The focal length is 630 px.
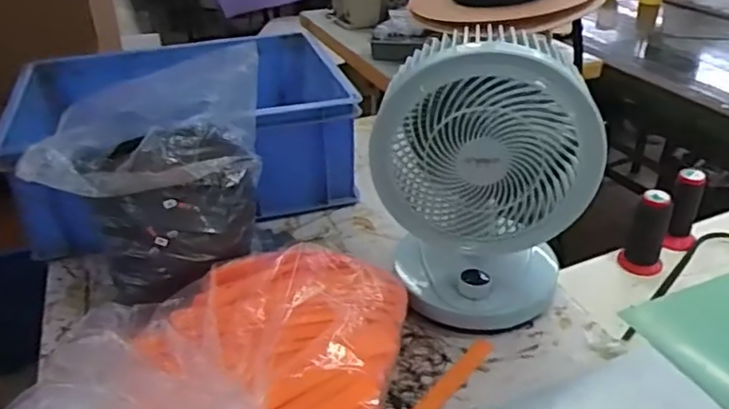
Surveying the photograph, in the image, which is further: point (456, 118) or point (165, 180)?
point (165, 180)

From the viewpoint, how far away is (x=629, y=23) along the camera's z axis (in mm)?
2083

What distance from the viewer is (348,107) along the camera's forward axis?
0.891m

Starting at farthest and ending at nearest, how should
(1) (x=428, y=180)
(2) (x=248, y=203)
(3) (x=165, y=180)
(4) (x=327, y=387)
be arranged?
(2) (x=248, y=203) → (3) (x=165, y=180) → (1) (x=428, y=180) → (4) (x=327, y=387)

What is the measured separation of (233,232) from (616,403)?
1.536 feet

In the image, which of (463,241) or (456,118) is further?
(463,241)

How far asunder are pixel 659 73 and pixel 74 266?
4.292 feet

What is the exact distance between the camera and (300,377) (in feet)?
1.898

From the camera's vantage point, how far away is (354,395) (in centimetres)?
57.3

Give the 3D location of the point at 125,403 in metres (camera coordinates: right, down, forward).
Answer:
(-0.173, 0.145, 0.459)

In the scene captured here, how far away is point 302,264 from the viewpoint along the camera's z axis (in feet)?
2.301

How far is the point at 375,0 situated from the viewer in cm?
169.9

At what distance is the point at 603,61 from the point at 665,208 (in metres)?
0.710

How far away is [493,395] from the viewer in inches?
26.05

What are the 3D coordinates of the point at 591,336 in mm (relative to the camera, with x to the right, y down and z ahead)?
(256, 149, 713)

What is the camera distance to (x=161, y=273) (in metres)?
0.778

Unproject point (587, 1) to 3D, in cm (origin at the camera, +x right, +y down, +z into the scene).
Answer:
(43.7, -39.9, 123.9)

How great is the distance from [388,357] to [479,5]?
90.3 cm

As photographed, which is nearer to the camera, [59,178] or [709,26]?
[59,178]

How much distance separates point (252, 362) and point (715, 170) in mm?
1988

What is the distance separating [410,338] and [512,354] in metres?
0.116

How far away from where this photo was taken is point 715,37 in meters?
2.082

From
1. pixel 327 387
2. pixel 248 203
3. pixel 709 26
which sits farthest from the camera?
pixel 709 26
